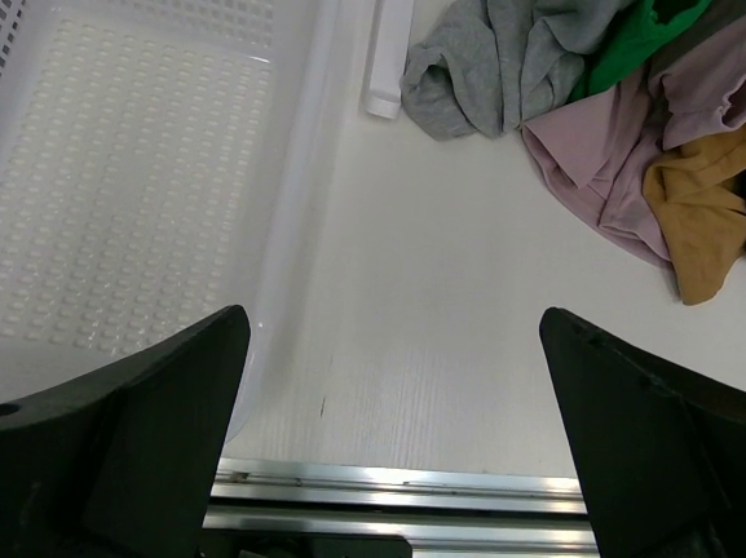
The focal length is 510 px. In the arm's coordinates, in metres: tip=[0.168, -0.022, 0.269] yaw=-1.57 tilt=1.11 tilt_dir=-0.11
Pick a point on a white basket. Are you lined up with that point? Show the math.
White basket: at (158, 63)
Going straight down, the gripper lands at: (326, 351)
Gap right in the image ≈ -0.152 m
Gap up in the image ≈ 0.232 m
Image right, in the arm's axes = (cos(yaw), sin(yaw)) = (cos(-1.57), sin(-1.57)) = (0.001, -1.000)
Image up, in the arm's axes = (-sin(yaw), cos(yaw)) = (1.000, 0.001)
Move = gap right × image right + gap up × image up = -0.152 × (0.001, -1.000) + 0.232 × (1.000, 0.001) = (0.232, 0.152) m
New position = tip + move = (0.168, -0.022) + (0.232, 0.152) = (0.400, 0.130) m
Length of the move = √(0.232² + 0.152²) = 0.277 m
Lined up (within 0.02 m)? 0.277 ≥ 0.02, so no
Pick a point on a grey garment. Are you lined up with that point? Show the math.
Grey garment: at (499, 63)
Going straight down, the gripper lands at: (326, 351)
Gap right in the image ≈ 0.140 m
Gap up in the image ≈ 0.258 m
Image right, in the arm's axes = (cos(yaw), sin(yaw)) = (cos(-1.57), sin(-1.57)) = (0.001, -1.000)
Image up, in the arm's axes = (-sin(yaw), cos(yaw)) = (1.000, 0.001)
Move = gap right × image right + gap up × image up = 0.140 × (0.001, -1.000) + 0.258 × (1.000, 0.001) = (0.258, -0.140) m
New position = tip + move = (0.168, -0.022) + (0.258, -0.140) = (0.426, -0.162) m
Length of the move = √(0.258² + (-0.140)²) = 0.294 m
Lined up (within 0.02 m)? 0.294 ≥ 0.02, so no
